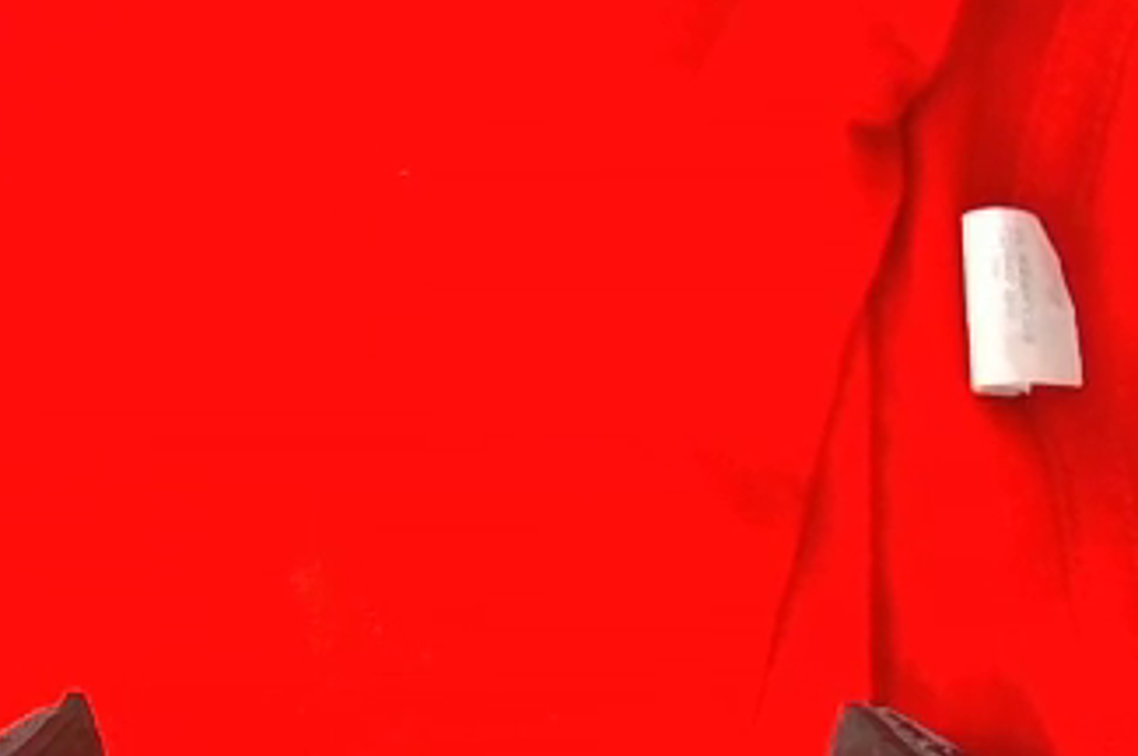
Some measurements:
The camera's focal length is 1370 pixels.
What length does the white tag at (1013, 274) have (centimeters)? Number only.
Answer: 2.6
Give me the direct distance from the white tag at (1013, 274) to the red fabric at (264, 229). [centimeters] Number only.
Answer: 11.5
